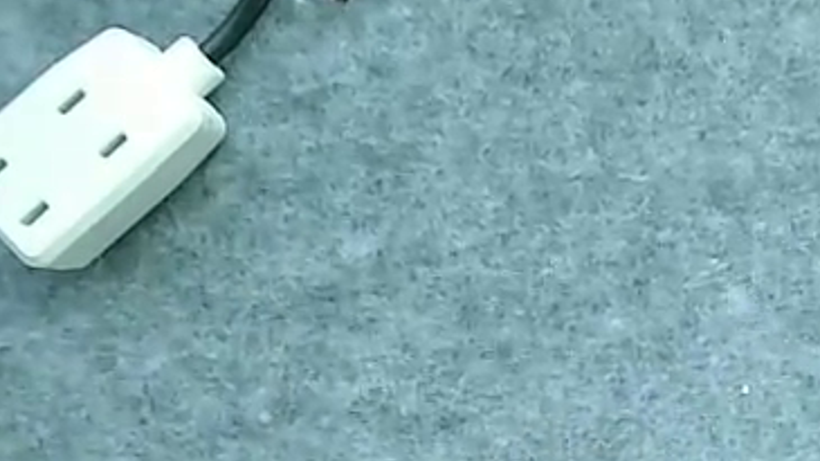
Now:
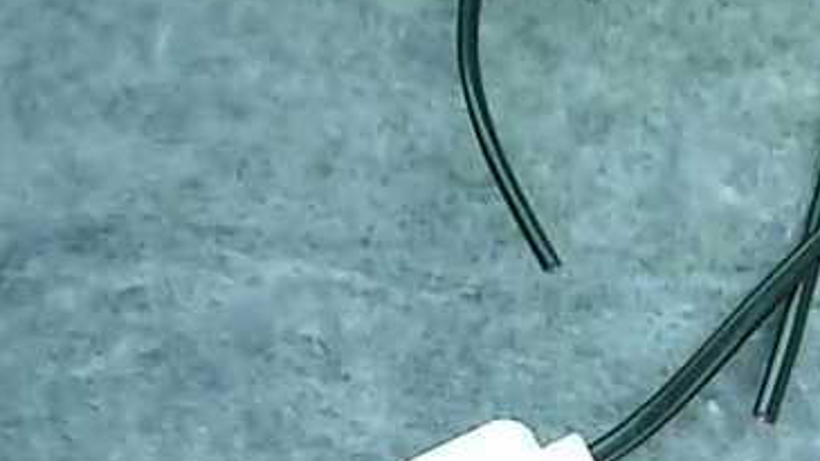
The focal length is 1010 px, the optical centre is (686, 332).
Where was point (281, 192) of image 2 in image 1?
out of view
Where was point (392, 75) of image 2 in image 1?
out of view
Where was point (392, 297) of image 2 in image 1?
out of view
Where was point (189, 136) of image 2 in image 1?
out of view
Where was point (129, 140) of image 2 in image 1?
out of view
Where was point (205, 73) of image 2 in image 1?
out of view
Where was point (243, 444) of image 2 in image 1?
out of view
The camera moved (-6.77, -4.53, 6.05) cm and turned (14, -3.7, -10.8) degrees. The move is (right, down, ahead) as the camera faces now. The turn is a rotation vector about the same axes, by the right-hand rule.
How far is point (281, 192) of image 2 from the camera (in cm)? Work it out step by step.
In image 1: out of view, so can't triangulate
Depth ≈ 19.6 cm
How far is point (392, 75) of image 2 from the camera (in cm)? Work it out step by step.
In image 1: out of view, so can't triangulate
Depth ≈ 19.9 cm
